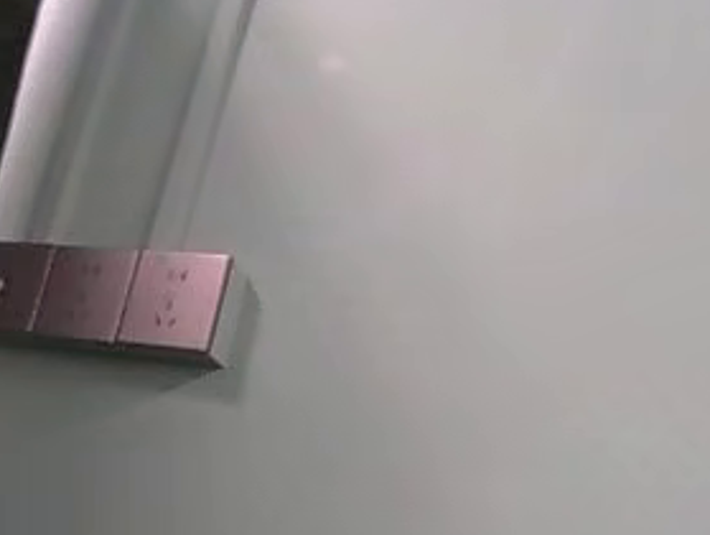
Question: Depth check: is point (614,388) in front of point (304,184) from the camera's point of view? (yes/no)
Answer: Yes.

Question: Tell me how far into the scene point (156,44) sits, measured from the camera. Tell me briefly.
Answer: Measured from the camera, point (156,44) is 38.7 in away.

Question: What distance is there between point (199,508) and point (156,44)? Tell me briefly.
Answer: The straight-line distance between point (199,508) and point (156,44) is 18.3 in.

